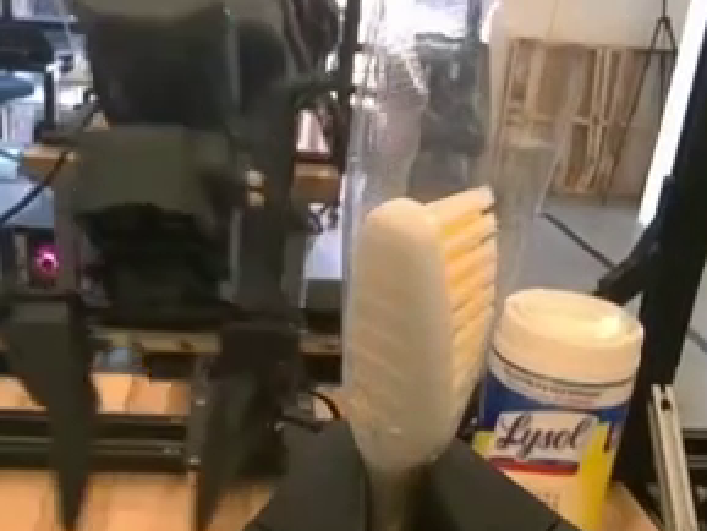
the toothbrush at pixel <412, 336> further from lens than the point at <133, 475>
no

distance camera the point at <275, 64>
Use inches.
14.2 inches

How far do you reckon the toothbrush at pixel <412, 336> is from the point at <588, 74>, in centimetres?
542.2 centimetres

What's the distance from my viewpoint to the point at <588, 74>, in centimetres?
516.2 centimetres

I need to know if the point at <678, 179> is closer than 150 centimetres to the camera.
yes

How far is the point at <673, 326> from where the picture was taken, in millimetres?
717 millimetres

